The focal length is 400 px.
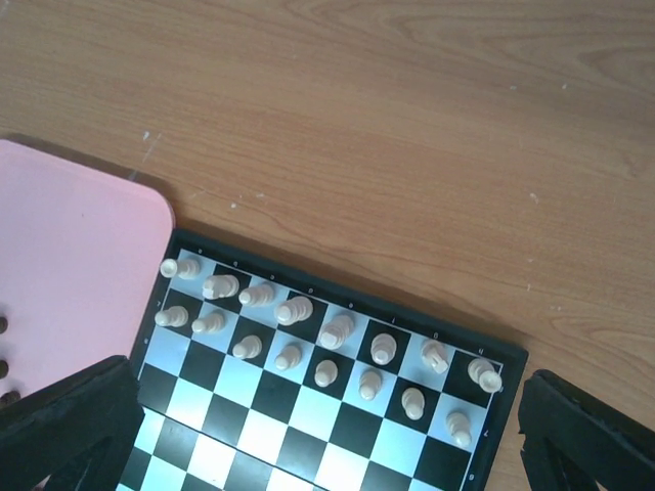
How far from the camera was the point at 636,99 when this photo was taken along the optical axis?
0.286 m

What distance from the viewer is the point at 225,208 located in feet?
1.099

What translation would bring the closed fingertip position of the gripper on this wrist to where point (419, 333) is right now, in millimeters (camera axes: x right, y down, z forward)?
(63, 29, 189)

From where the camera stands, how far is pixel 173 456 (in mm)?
309

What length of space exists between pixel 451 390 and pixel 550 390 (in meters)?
0.214

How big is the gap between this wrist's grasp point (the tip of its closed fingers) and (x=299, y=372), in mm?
212

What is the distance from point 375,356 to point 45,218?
321mm

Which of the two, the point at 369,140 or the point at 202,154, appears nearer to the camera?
the point at 369,140

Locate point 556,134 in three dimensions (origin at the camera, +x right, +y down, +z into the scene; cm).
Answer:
(16.9, -8.2, 29.4)

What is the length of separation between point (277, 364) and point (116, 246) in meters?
0.186

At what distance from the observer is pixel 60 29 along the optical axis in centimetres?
37.8

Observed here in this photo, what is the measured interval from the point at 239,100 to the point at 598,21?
0.282 metres

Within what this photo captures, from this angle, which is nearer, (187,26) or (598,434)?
(598,434)

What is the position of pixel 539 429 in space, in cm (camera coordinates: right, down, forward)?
(4.5, 3.9, 8.4)

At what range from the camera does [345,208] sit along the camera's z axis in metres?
0.318

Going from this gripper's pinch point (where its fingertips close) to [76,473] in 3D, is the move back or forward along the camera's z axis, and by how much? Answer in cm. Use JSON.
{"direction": "back", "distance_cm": 1.7}

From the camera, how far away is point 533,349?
0.286m

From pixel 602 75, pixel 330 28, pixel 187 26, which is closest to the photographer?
pixel 602 75

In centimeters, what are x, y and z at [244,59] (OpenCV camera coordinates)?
(-7.2, -15.9, 34.3)

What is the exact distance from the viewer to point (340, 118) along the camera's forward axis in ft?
1.063

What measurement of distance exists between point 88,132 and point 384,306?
308 millimetres

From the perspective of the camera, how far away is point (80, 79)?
370mm

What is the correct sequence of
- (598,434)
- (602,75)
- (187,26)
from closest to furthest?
1. (598,434)
2. (602,75)
3. (187,26)

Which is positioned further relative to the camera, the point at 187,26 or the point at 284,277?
the point at 187,26

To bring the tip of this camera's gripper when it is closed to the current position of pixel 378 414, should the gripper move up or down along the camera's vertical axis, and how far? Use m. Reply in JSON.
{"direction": "down", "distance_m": 0.087}

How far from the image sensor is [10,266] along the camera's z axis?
1.194 ft

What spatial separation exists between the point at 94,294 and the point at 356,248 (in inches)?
9.13
